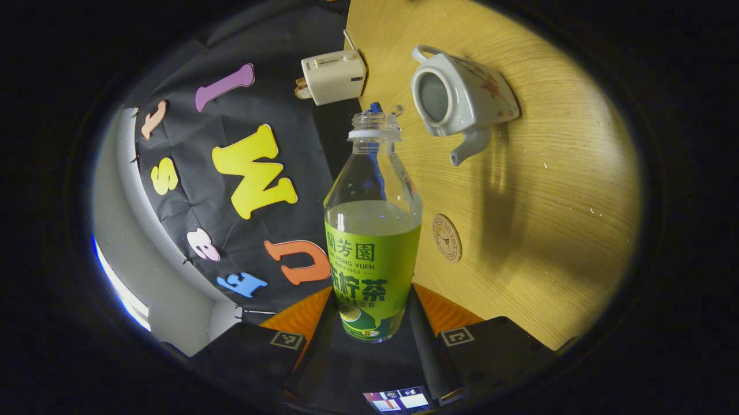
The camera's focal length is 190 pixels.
Q: Which of the surface at 320,249 and the surface at 439,199 is at the greater distance from the camera? Format: JSON
A: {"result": "surface at 320,249"}
Q: Depth reading at the surface at 448,181? (Unit: centimetres) Format: JSON
A: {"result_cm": 24.0}
Q: Estimate how far from the lens the surface at 341,119 is. (Unit: centimetres) Format: JSON
A: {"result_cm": 55.8}
Q: From where this photo was taken, how far away is the surface at 474,223? (Unit: centimetres) Format: JSON
A: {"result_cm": 20.5}
